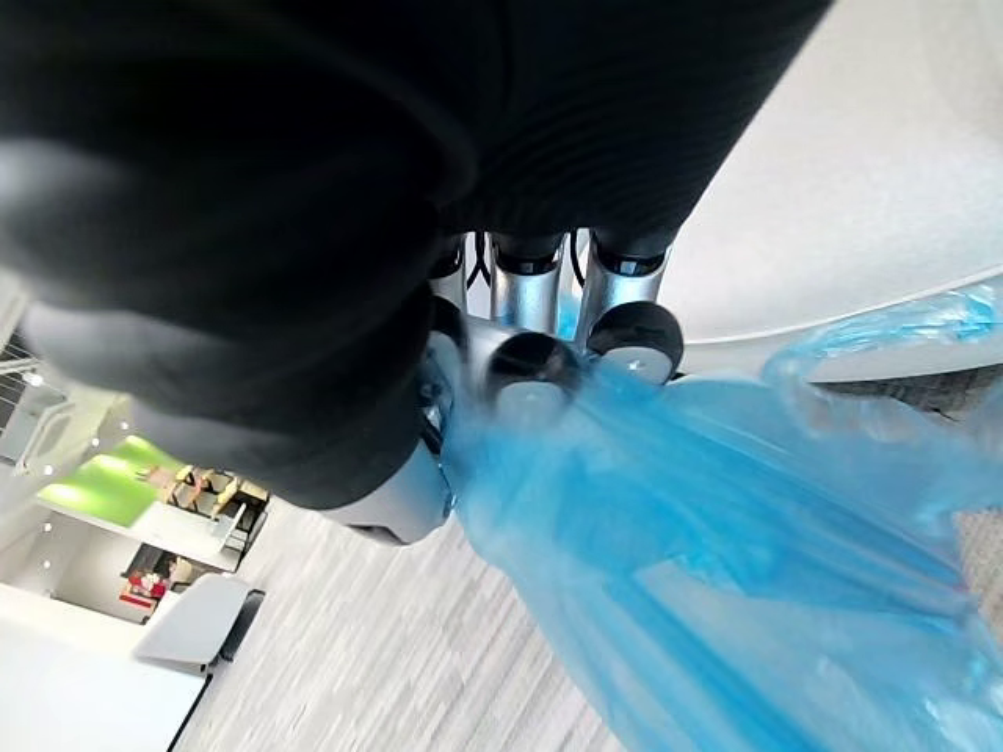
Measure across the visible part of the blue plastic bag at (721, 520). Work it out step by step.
Real size: about 13.2 cm
Endpoints: (461, 520), (950, 520)
Size in pixels = 950 - 461 = 489 px
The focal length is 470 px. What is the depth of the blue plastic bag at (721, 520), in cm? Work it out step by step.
Distance = focal length * real size / size in pixels = 470 * 13.2 / 489 = 12.7 cm
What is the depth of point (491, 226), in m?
0.086
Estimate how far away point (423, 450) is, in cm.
9.8
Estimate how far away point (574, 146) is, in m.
0.064
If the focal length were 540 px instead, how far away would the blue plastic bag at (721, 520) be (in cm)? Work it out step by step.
Distance = focal length * real size / size in pixels = 540 * 13.2 / 489 = 14.6 cm
